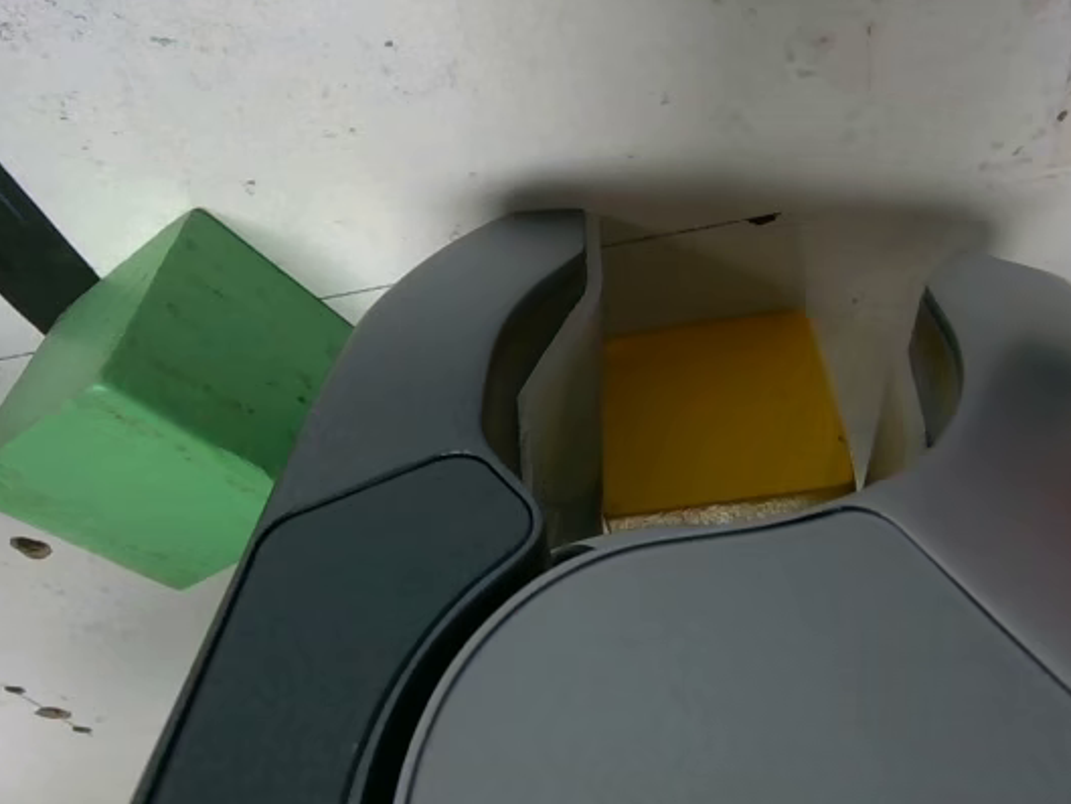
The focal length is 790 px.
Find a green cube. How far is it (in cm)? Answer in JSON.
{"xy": [140, 440], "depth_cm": 10.8}
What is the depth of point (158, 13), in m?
0.105
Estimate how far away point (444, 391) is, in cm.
8.3
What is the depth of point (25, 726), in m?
0.276
